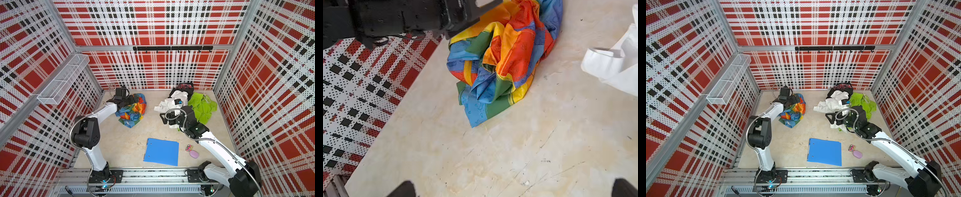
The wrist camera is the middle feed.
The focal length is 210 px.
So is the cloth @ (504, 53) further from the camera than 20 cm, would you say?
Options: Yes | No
Yes
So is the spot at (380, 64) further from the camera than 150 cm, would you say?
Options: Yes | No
No
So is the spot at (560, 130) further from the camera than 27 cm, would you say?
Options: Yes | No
Yes
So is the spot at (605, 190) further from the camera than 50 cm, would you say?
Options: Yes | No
No
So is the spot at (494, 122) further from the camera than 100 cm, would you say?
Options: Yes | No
No
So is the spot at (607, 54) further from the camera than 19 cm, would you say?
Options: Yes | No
Yes
